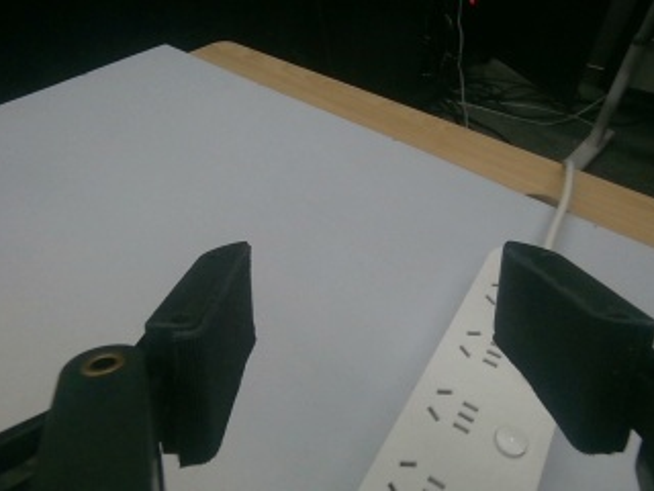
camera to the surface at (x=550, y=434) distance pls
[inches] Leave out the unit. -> 8.2
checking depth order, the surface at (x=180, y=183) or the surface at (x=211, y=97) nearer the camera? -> surface at (x=180, y=183)
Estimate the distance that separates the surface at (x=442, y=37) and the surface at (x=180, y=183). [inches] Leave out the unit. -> 68.2
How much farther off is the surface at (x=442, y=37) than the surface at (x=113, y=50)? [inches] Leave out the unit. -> 42.6
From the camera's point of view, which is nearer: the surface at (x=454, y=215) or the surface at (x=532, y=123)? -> surface at (x=454, y=215)
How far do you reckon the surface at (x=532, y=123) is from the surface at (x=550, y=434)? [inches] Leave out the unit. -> 73.1
